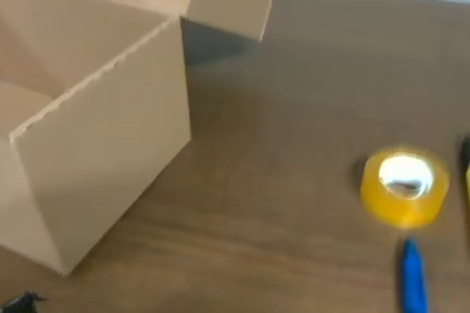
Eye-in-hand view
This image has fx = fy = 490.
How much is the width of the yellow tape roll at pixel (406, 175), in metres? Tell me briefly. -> The estimated width of the yellow tape roll at pixel (406, 175) is 0.053 m.
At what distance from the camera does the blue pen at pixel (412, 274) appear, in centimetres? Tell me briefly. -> From the lens, the blue pen at pixel (412, 274) is about 27.1 cm away.
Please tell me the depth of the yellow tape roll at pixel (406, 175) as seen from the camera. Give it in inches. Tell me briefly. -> The yellow tape roll at pixel (406, 175) appears at a camera distance of 13.0 in.
